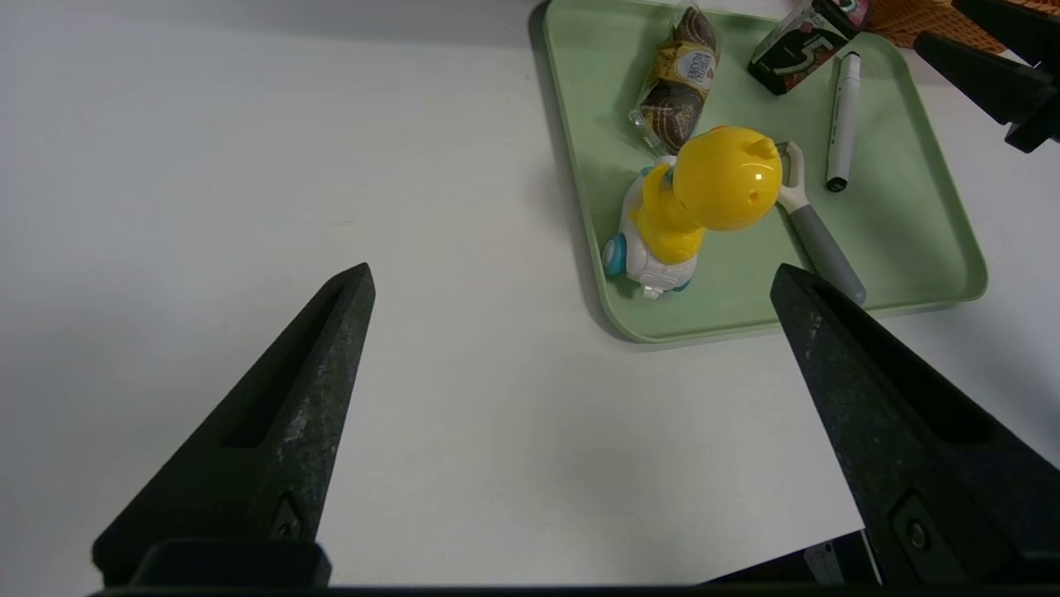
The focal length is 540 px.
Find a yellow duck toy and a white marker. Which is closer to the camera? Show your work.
Yellow duck toy: pixel (708, 189), depth ≈ 26.4 cm
White marker: pixel (848, 85), depth ≈ 47.0 cm
Comparison: 26.4 < 47.0
Closer: yellow duck toy
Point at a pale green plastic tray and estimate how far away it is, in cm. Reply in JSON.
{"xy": [896, 220], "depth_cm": 46.0}
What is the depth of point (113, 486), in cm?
23.8
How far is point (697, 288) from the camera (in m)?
0.37
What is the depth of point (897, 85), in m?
0.52
